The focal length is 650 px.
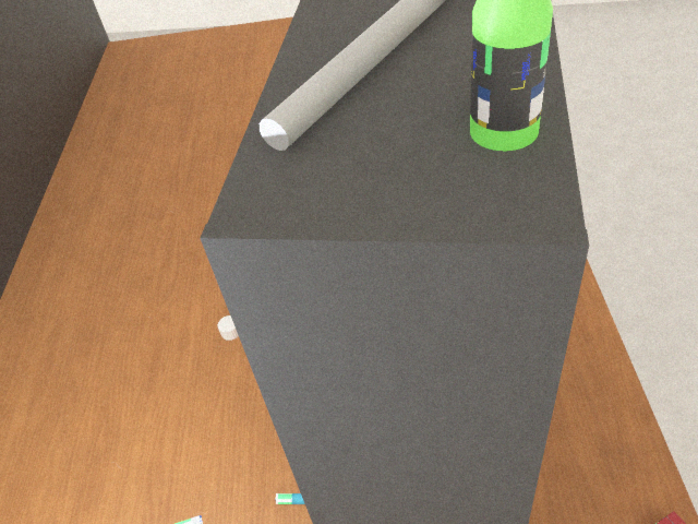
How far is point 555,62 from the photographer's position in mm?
477

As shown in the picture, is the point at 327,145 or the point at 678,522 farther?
the point at 678,522

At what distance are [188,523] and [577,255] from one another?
0.722 metres

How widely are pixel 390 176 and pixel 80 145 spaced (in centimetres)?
134.2

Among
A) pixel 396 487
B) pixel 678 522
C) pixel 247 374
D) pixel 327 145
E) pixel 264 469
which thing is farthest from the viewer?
pixel 247 374

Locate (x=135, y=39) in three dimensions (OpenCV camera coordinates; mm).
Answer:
(-629, -654, 1903)

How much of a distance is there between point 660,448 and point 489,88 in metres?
0.693

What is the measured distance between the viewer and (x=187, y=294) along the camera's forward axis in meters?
1.174

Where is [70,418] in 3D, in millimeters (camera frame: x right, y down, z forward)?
(-439, 247, 1018)

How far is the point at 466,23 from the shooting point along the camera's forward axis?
0.534 meters

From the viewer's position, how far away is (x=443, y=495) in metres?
0.605

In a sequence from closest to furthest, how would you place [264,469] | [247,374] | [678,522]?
1. [678,522]
2. [264,469]
3. [247,374]

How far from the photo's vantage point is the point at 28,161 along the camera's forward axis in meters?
1.382

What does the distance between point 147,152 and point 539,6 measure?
1.286 m

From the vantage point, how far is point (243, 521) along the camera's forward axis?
0.873 m

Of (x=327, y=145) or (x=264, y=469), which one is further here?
(x=264, y=469)

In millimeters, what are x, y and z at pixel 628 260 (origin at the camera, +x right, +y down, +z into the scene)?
(1004, -6, 2318)

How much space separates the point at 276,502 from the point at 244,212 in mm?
593

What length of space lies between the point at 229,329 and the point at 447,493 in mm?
566

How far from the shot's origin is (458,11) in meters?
0.549

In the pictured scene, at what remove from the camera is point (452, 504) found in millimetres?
619

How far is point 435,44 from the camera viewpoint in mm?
516
